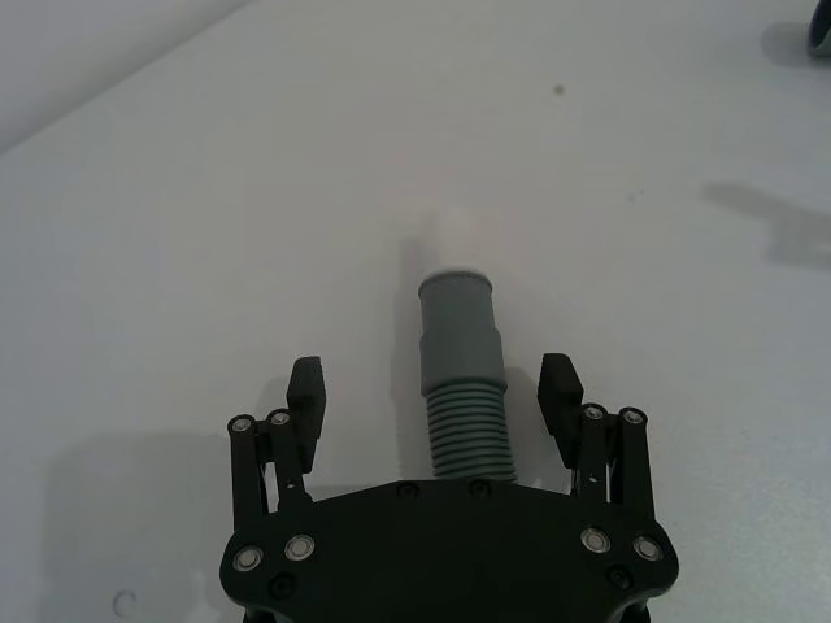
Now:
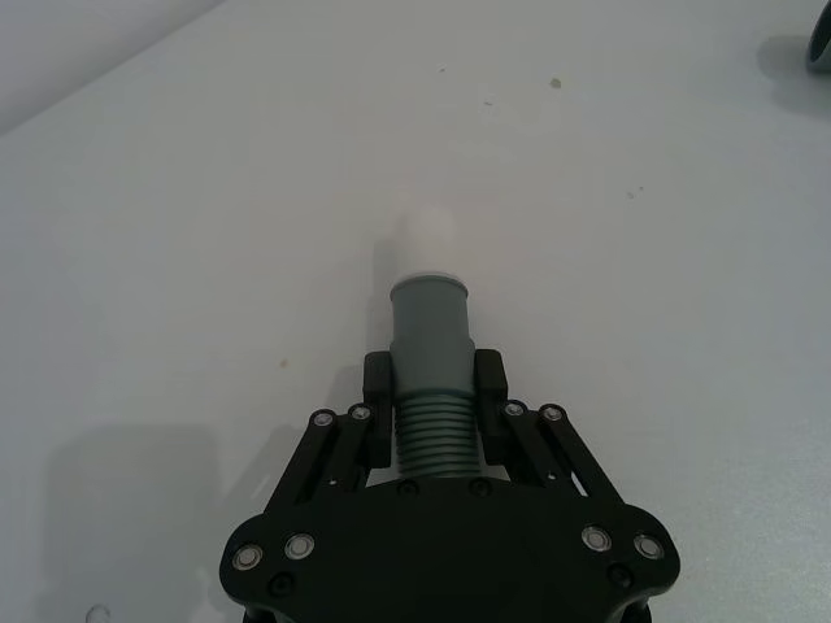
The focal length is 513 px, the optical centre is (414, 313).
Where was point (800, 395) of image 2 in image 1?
[776, 399]
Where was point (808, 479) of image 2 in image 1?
[782, 476]
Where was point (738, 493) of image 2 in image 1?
[719, 489]
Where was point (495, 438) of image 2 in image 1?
moved
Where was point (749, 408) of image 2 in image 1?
[729, 411]
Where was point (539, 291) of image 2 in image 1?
[536, 306]
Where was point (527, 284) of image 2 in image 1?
[525, 300]
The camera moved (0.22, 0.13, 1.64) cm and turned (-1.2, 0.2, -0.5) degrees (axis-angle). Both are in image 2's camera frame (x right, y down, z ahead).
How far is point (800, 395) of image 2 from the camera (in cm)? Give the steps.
Match in image 1: (776, 399)
Lens distortion: small
With the camera's turn undone = (776, 399) rotated by (1.2, -0.2, 0.5) degrees = (771, 391)
Parallax in x = 771 − 800 = -29 px
Pixels from centre = 771 − 414 = 357 px
Depth = (focal length × move right − pixels from centre × move ahead) ÷ parallax = (513 × 0.22 − 357 × 1.64) ÷ (-29) = (112.86 − 585.48) ÷ (-29) = -472.62 ÷ (-29) = 16.3 cm
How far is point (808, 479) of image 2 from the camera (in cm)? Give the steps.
Match in image 1: (782, 476)
Lens distortion: small
With the camera's turn undone = (782, 476) rotated by (1.2, -0.2, 0.5) degrees = (776, 467)
Parallax in x = 776 − 808 = -32 px
Pixels from centre = 776 − 414 = 362 px
Depth = (focal length × move right − pixels from centre × move ahead) ÷ parallax = (513 × 0.22 − 362 × 1.64) ÷ (-32) = (112.86 − 593.68) ÷ (-32) = -480.82 ÷ (-32) = 15.0 cm
